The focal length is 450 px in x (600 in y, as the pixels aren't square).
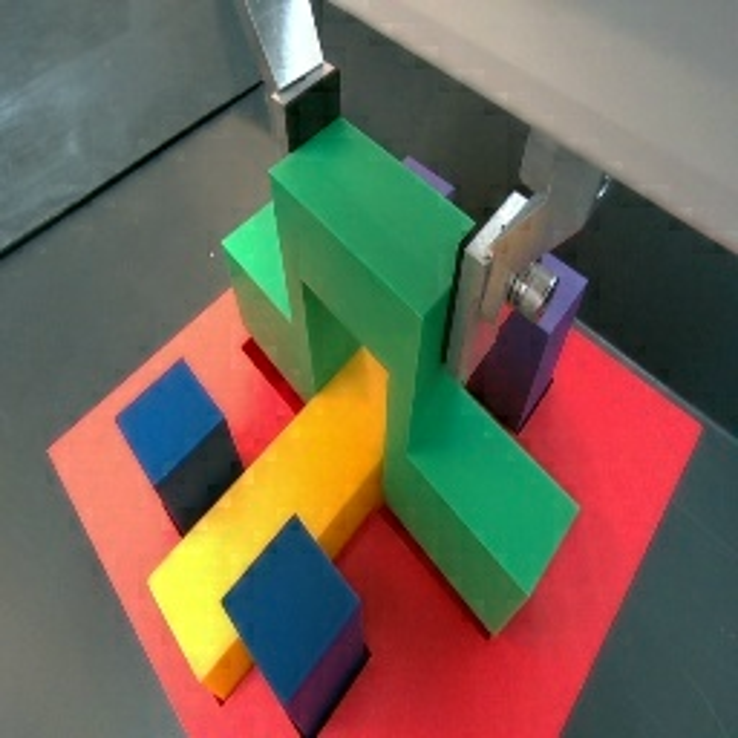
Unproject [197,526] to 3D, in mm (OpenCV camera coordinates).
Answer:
(-63, 45, 172)

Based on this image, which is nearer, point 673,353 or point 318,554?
point 318,554

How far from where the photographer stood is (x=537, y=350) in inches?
7.19

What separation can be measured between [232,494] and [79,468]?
95 millimetres

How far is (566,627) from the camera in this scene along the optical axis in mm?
177

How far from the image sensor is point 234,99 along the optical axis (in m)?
0.462

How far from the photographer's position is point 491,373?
0.686ft

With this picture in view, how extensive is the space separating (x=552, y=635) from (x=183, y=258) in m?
0.319

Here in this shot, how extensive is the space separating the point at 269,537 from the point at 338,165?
4.07 inches

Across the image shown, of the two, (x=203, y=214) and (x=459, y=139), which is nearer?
(x=459, y=139)

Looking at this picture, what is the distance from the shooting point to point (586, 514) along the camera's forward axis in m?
0.197

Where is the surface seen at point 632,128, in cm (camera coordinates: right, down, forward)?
(3.8, -2.5, 6.2)

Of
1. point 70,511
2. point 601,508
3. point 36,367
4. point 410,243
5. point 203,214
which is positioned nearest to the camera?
point 410,243

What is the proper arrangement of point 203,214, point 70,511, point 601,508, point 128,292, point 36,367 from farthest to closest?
point 203,214 → point 128,292 → point 36,367 → point 70,511 → point 601,508

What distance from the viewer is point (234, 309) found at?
260 millimetres

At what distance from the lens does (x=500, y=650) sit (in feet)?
0.572

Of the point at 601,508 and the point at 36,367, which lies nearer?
the point at 601,508

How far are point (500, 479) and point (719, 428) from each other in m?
0.211

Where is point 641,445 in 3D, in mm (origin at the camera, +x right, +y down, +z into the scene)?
(132, 27, 211)

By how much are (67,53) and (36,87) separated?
0.036 meters

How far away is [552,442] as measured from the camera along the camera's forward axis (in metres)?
0.213

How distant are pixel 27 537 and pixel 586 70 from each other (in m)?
0.317

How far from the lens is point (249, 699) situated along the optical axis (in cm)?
17.0
